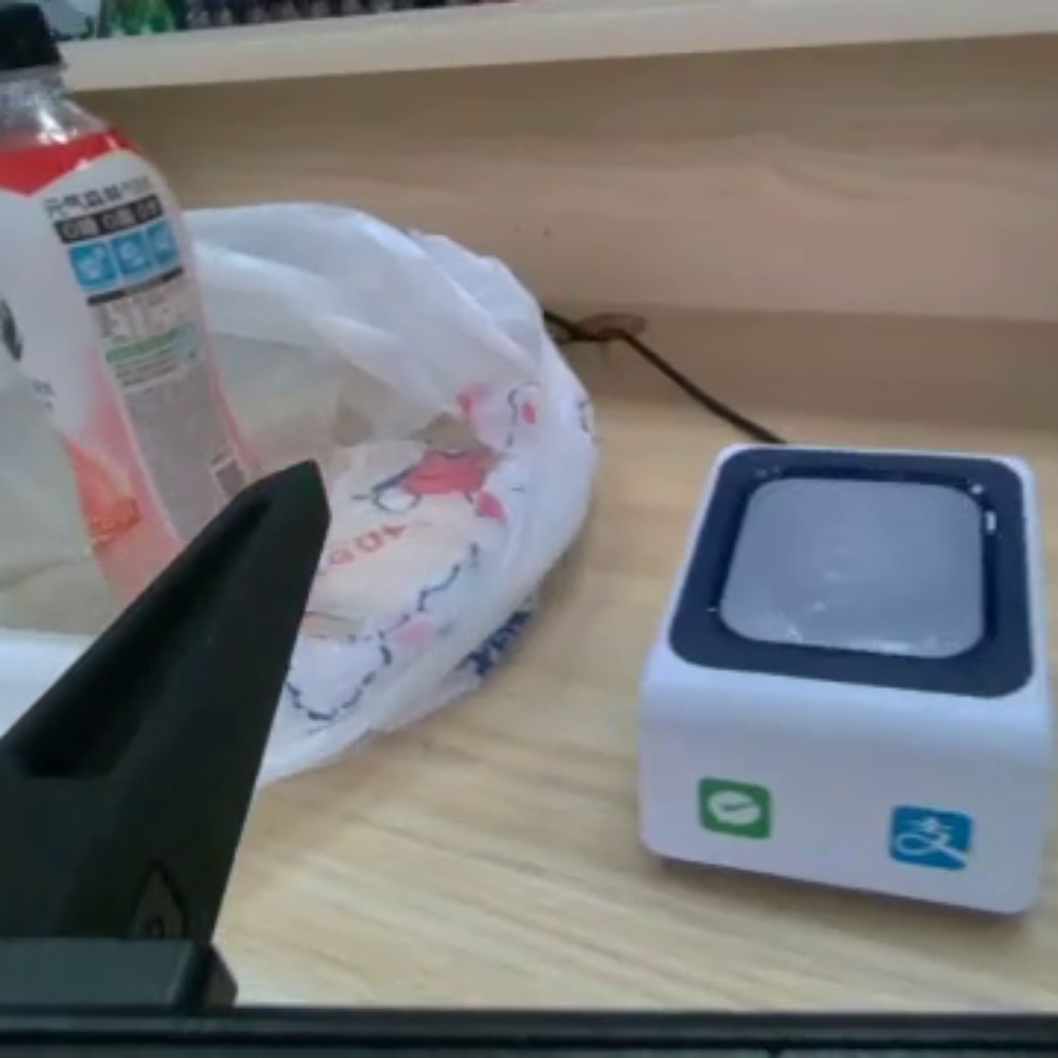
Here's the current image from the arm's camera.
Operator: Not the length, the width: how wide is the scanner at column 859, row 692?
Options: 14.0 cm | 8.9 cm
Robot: 8.9 cm
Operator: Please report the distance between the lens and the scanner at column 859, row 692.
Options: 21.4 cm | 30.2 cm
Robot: 21.4 cm
